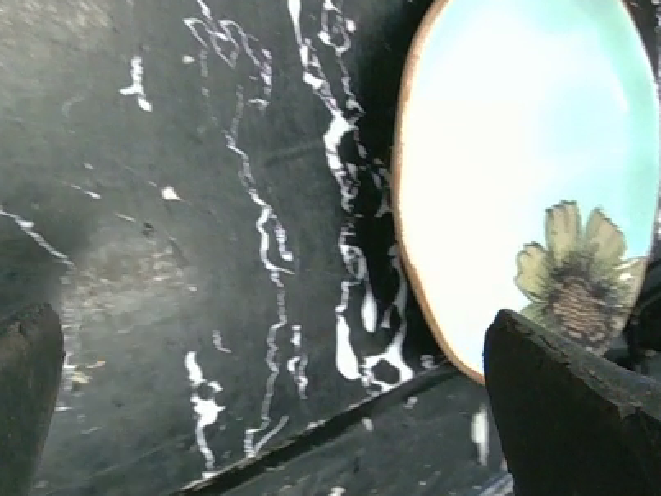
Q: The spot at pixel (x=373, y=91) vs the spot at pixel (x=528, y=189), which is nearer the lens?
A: The spot at pixel (x=373, y=91)
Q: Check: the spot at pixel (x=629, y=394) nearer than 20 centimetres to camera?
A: Yes
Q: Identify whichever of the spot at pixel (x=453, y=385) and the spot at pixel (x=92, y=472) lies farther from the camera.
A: The spot at pixel (x=453, y=385)
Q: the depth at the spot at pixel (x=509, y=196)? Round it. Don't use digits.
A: Thirty-two centimetres
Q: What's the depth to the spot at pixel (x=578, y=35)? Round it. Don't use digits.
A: Thirty-four centimetres
